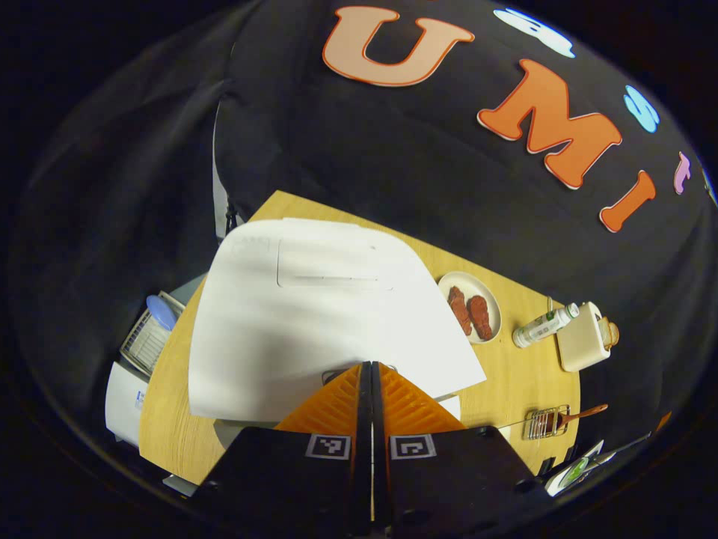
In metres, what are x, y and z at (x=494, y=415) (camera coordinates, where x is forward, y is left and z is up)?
(0.364, -0.292, -0.358)

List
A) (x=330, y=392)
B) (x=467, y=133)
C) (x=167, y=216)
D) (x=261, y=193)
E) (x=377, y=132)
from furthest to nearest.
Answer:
(x=261, y=193) → (x=167, y=216) → (x=377, y=132) → (x=467, y=133) → (x=330, y=392)

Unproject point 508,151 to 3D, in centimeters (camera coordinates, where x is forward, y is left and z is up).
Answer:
(41.8, -35.0, 31.9)

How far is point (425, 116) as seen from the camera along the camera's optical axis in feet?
1.398

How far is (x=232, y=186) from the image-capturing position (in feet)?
2.534

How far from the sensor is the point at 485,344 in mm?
474

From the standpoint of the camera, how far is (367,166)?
22.67 inches

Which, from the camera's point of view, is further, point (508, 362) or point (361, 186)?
point (361, 186)

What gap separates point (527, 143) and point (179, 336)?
847 millimetres

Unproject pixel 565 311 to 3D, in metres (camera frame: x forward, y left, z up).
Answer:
(0.387, -0.468, -0.106)

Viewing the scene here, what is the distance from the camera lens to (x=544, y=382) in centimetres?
45.6

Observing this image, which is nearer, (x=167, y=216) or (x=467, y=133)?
(x=467, y=133)

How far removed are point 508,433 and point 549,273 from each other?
587 millimetres

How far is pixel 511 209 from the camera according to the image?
53.1 cm

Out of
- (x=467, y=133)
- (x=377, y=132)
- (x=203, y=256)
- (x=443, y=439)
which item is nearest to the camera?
(x=443, y=439)

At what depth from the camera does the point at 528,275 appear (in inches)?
26.31

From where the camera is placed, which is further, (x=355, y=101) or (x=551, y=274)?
(x=551, y=274)

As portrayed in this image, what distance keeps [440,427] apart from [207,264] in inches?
50.65

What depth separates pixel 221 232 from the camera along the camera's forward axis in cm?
109.0

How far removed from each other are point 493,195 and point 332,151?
445mm

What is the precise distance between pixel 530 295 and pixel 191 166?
48.88 inches

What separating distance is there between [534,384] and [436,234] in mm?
578

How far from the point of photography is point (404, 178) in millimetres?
573
